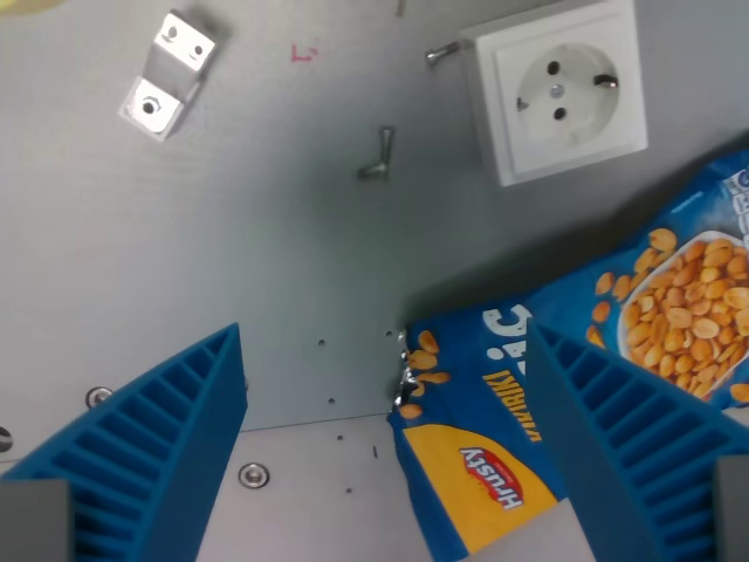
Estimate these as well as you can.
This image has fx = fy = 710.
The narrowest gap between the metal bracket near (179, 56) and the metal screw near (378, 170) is 3.1 inches.
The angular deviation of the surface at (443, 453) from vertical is 86°.
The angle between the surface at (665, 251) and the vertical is 66°.
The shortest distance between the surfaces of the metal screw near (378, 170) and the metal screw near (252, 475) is 6.9 inches.
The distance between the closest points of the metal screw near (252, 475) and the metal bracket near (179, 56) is 7.4 inches.
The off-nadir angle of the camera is 22°.
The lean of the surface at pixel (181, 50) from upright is 82°.
